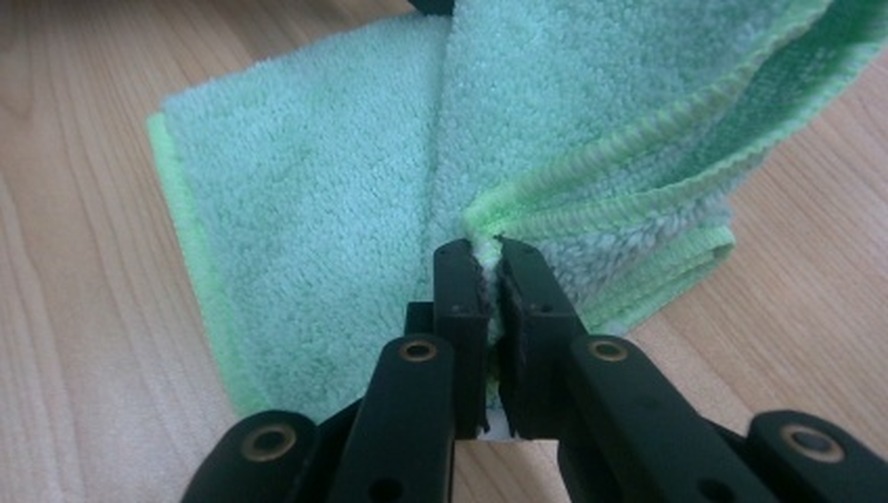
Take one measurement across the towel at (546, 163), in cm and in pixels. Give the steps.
Physical size ~ 16.2 cm
Endpoints: (187, 266), (853, 76)
Apparent size = sqrt((853 - 187)**2 + (266 - 76)**2) = 693 px
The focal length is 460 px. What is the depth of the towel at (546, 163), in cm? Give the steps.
Depth = focal length * physical size / apparent size = 460 * 16.2 / 693 = 10.8 cm
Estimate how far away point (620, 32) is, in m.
0.115
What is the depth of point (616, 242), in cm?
9.2
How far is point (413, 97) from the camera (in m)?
0.141
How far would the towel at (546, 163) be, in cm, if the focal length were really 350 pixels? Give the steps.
Depth = focal length * physical size / apparent size = 350 * 16.2 / 693 = 8.2 cm
